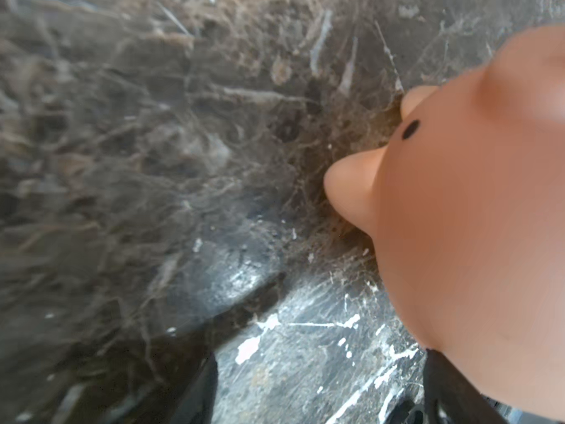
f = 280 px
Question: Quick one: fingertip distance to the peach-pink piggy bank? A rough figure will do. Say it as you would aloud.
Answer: Three inches

